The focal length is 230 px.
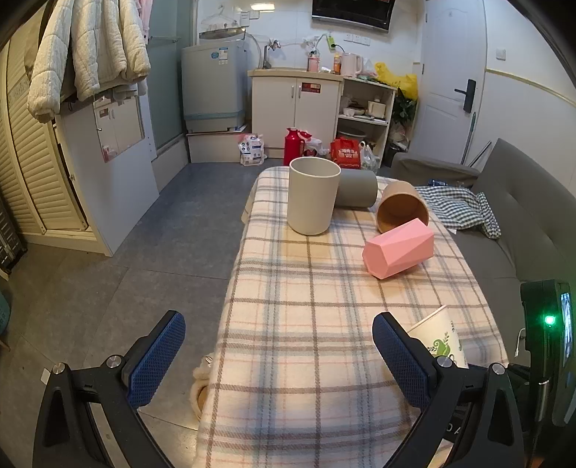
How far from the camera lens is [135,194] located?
112.2cm

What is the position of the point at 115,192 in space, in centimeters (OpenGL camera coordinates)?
(-89.9, 23.7, -93.1)

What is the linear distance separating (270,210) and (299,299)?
0.607ft

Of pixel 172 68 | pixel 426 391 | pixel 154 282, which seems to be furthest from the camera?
pixel 172 68

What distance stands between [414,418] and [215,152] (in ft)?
6.727

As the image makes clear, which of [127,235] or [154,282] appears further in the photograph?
[127,235]

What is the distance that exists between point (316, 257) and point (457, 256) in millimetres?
274

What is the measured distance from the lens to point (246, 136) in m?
1.731

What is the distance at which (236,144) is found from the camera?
1.774 metres

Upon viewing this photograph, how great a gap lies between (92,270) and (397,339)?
130.9 centimetres

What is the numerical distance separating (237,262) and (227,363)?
14.1 centimetres

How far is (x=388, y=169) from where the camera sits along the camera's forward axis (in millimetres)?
2014

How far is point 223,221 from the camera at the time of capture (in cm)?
120.8

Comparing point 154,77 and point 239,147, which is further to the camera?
point 239,147

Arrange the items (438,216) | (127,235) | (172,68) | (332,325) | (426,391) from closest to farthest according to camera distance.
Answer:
(426,391)
(332,325)
(438,216)
(127,235)
(172,68)

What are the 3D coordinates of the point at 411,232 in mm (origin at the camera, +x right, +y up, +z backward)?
(171, 5, -280)

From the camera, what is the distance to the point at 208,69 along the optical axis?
4.430ft

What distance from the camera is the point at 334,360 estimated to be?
200mm

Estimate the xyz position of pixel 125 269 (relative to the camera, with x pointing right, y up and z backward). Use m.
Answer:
(-0.778, -0.160, -0.884)

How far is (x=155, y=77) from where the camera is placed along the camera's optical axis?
3.619 ft

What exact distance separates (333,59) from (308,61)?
0.331 meters

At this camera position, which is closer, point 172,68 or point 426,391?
point 426,391

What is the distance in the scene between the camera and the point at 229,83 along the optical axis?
1444 millimetres
